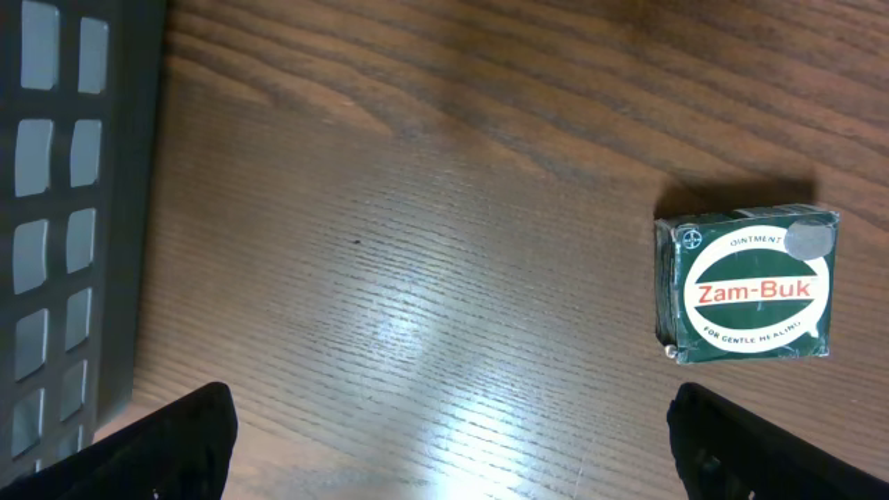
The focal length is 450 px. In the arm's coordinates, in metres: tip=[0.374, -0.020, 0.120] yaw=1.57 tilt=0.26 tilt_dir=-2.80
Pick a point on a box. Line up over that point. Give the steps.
Box: pixel (746, 284)
Going straight down, the gripper lands at: (469, 265)
Gap right in the image ~ 0.115 m
Gap up in the image ~ 0.002 m
Image right, in the arm's axes = (cos(yaw), sin(yaw)) = (cos(1.57), sin(1.57)) = (0.001, 1.000)
Image up, in the arm's axes = (-sin(yaw), cos(yaw)) = (-1.000, 0.001)
Move = gap right * image right + gap up * image up = 0.115 * (0.001, 1.000) + 0.002 * (-1.000, 0.001) = (-0.002, 0.115) m
New position = tip + move = (0.374, -0.020) + (-0.002, 0.115) = (0.372, 0.095) m
Length of the move = sqrt((-0.002)**2 + 0.115**2) = 0.115 m
Lined up to begin with (within 0.02 m)? 0.115 >= 0.02, so no
